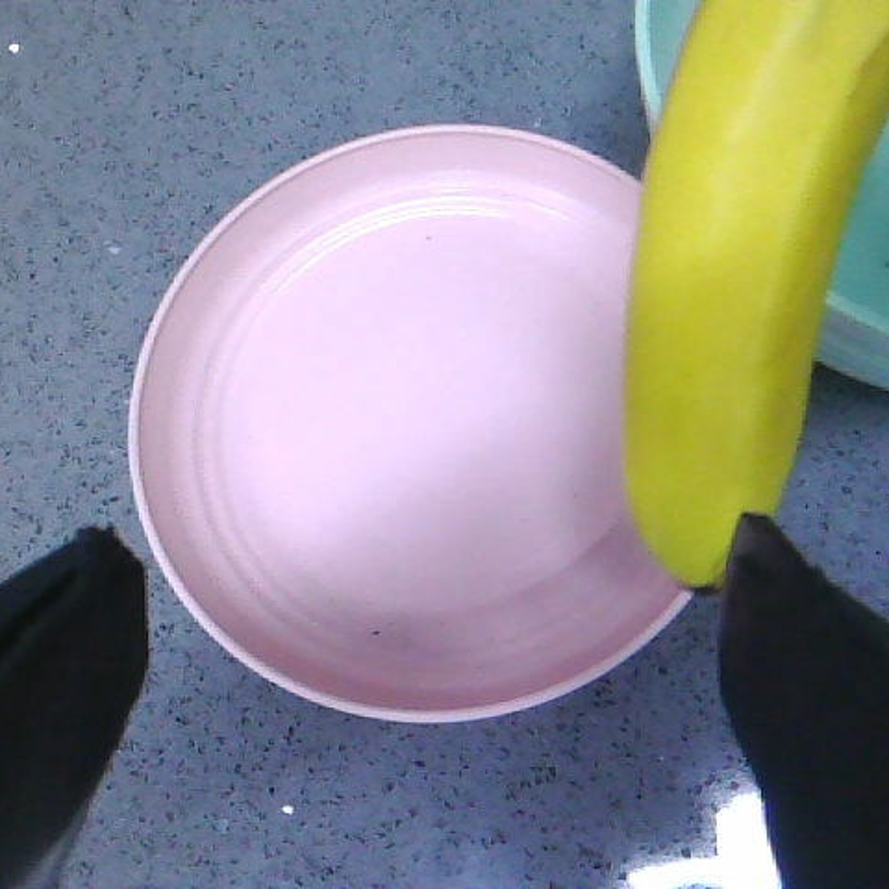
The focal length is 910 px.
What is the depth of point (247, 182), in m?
0.35
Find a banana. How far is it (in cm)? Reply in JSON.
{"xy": [786, 87], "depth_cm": 13.5}
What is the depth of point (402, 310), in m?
0.32
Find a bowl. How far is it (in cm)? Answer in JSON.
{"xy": [378, 480], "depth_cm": 30.1}
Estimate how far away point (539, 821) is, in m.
0.26
